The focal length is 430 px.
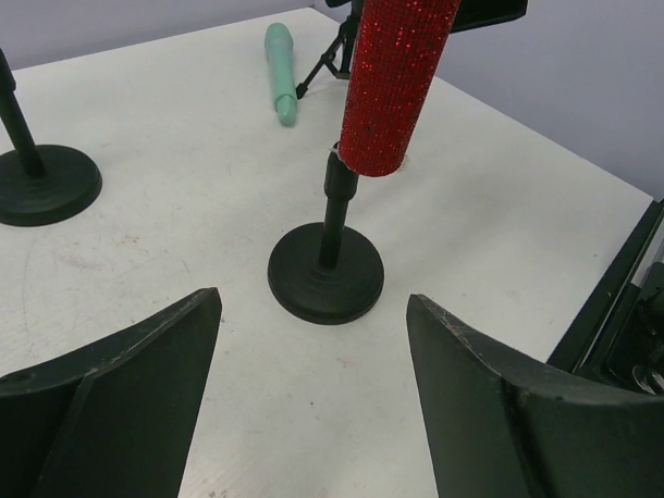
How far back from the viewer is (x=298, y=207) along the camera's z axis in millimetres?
469

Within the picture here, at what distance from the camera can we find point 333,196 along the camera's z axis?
0.315 m

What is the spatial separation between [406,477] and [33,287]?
1.100 feet

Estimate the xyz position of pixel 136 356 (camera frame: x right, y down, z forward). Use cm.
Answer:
(-4.1, 2.2, 8.8)

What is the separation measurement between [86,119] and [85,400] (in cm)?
53.9

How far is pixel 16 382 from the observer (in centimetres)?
6.9

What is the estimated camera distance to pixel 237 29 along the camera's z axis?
2.401ft

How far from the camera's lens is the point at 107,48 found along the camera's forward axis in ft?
2.100

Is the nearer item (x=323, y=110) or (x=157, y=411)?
(x=157, y=411)

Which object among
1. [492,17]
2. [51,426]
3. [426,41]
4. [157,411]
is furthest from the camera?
[492,17]

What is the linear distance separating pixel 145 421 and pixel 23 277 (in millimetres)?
346

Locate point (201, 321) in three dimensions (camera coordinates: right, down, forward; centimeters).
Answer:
(-4.1, 2.3, 13.3)

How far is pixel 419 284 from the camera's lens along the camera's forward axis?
1.395 feet

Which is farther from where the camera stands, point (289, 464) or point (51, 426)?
point (289, 464)

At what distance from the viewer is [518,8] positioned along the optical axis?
0.238 m

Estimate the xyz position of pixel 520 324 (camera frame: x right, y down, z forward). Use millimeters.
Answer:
(182, 73, 414)

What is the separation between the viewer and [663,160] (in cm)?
61.6

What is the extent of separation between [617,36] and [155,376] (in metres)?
0.723

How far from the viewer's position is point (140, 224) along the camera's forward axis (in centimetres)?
41.6

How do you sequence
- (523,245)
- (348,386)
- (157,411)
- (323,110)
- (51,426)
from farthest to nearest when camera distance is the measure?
(323,110) > (523,245) > (348,386) > (157,411) > (51,426)

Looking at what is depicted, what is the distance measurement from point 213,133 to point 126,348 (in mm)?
480

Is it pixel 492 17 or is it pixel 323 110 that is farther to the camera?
pixel 323 110

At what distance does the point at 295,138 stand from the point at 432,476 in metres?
0.410
